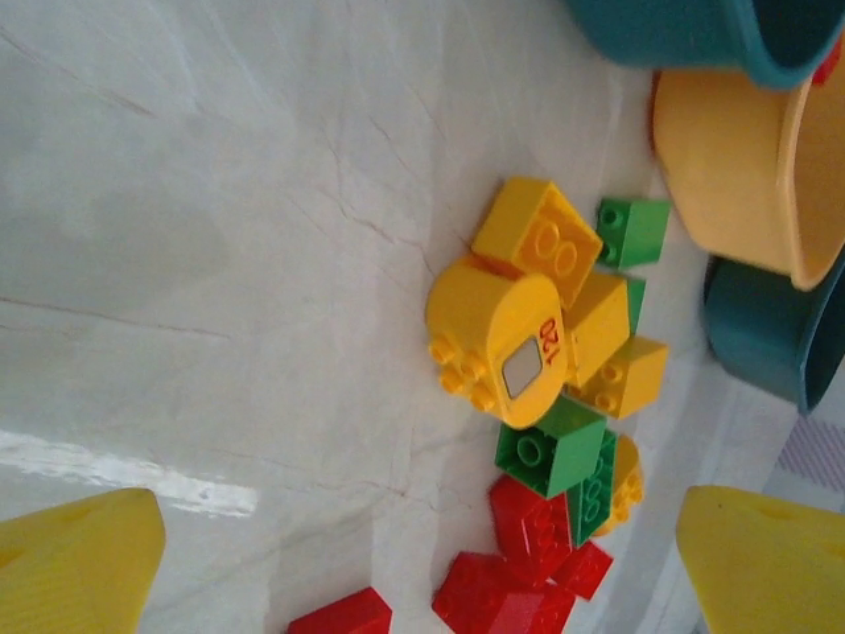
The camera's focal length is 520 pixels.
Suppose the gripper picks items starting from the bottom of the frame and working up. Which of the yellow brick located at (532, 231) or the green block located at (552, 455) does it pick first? the green block
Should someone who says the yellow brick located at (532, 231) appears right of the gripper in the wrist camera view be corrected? no
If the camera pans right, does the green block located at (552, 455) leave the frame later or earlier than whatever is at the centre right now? later
